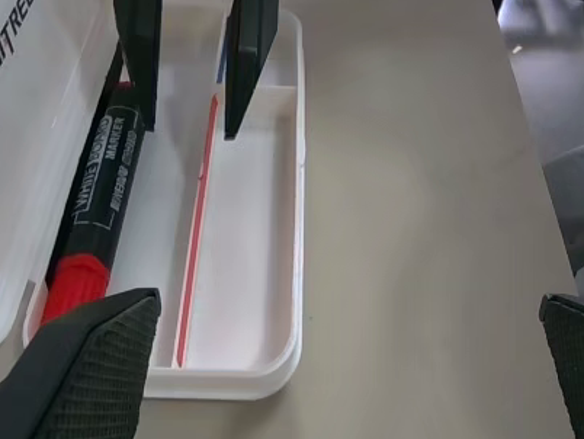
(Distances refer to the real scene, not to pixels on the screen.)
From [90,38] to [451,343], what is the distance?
0.675 ft

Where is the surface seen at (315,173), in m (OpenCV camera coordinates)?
(0.010, -0.019, 0.242)

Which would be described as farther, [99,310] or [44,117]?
[44,117]

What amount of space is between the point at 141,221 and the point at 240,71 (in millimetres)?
67

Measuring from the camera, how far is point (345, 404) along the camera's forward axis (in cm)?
17.6

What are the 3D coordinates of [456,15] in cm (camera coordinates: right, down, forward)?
(9.2, -11.4, 32.6)

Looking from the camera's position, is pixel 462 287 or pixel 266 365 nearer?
pixel 266 365

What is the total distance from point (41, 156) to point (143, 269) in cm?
5.8

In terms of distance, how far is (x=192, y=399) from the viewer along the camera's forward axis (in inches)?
6.98

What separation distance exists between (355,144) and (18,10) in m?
0.138

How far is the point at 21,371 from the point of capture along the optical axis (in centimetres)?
6.9

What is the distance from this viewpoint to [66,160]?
0.219 metres

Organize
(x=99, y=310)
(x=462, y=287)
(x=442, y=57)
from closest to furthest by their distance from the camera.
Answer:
(x=99, y=310), (x=462, y=287), (x=442, y=57)

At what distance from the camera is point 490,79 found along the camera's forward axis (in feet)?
0.960

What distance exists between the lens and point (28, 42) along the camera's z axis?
8.32 inches

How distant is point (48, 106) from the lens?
22.7cm

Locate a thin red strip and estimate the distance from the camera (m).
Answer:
(195, 230), 0.211 m

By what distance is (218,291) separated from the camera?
196 mm
